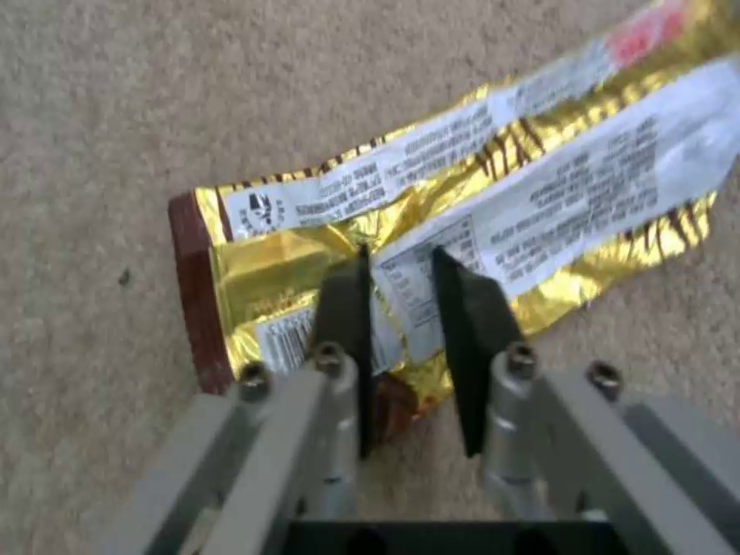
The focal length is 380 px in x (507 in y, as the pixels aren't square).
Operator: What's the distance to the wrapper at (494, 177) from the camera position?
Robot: 12.7 centimeters
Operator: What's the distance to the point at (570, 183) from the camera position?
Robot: 12.8 centimeters
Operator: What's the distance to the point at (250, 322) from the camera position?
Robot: 11.1 centimeters
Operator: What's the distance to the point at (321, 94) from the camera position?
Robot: 13.8 centimeters
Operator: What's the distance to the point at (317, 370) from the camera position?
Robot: 8.4 centimeters
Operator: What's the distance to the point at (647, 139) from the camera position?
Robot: 13.1 centimeters
